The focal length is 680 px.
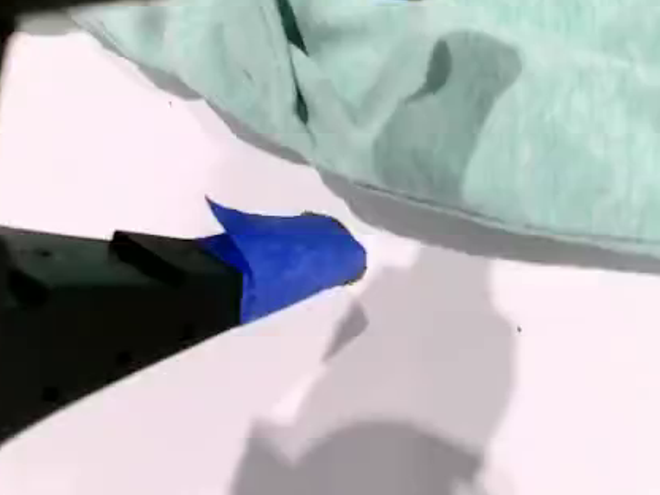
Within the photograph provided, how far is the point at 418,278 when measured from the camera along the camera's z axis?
0.14 meters

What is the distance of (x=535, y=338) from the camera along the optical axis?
0.12 metres

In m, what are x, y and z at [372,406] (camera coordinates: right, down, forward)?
(0.009, 0.036, 0.137)

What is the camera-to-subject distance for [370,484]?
0.433 ft

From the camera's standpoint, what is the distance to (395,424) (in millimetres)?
132

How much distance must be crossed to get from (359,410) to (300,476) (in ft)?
0.07

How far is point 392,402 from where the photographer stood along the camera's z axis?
134 mm

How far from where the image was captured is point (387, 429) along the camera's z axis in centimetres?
13.3

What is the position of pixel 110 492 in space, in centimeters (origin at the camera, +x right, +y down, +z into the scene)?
(-5.3, 6.7, 17.8)

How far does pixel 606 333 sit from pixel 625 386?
0.01 meters

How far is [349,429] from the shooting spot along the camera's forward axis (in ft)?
0.46

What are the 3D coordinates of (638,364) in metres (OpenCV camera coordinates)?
(0.051, 0.021, 0.106)

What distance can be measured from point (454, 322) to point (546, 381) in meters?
0.02

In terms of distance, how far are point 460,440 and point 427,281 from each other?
0.04m

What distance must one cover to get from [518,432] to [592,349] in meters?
0.02

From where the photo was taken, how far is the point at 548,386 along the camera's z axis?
11.5 cm

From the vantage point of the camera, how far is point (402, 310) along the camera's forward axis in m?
0.14
